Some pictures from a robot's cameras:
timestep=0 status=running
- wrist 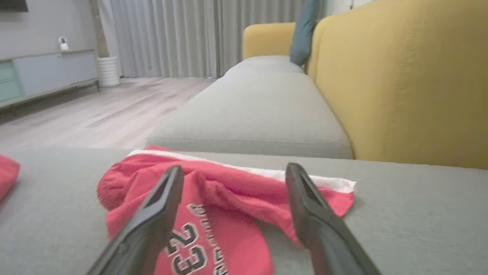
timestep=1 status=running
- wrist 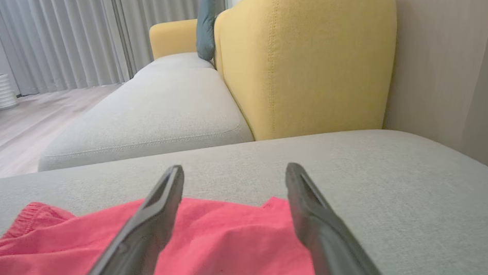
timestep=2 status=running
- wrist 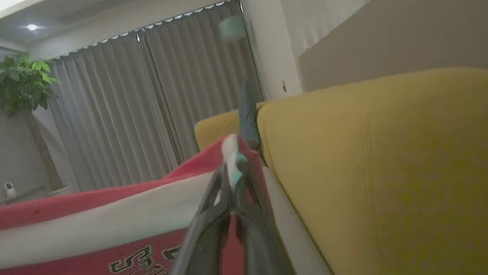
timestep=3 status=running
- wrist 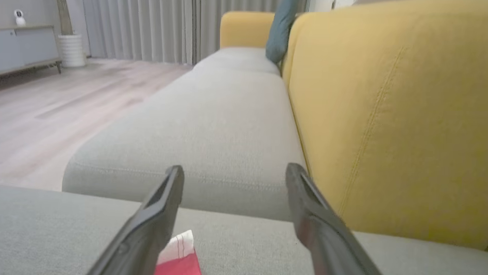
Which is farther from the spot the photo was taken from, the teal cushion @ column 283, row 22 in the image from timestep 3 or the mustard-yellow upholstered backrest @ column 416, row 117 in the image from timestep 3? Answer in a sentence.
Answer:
Seen from the camera, of the teal cushion @ column 283, row 22 in the image from timestep 3 and the mustard-yellow upholstered backrest @ column 416, row 117 in the image from timestep 3 the further one is the teal cushion.
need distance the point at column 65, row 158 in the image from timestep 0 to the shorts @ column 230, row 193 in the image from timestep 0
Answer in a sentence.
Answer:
The direct distance between the point at column 65, row 158 in the image from timestep 0 and the shorts @ column 230, row 193 in the image from timestep 0 works out to 393 mm.
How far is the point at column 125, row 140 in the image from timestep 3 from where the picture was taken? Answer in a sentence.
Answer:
Relative to the camera, the point at column 125, row 140 in the image from timestep 3 sits at a depth of 583 mm.
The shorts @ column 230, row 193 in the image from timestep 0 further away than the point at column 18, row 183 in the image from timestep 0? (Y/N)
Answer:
N
